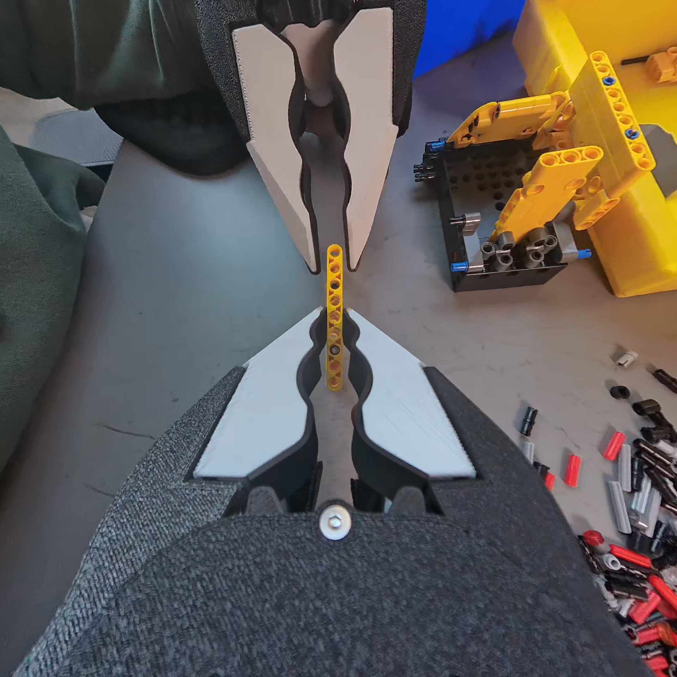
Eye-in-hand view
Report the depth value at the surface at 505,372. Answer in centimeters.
~17.3 centimeters
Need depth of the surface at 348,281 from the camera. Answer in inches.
~7.8 inches
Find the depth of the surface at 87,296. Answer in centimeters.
~21.9 centimeters
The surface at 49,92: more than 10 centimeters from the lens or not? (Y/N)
Y
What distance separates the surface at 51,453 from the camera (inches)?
~7.4 inches
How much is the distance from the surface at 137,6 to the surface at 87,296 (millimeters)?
~196 millimeters
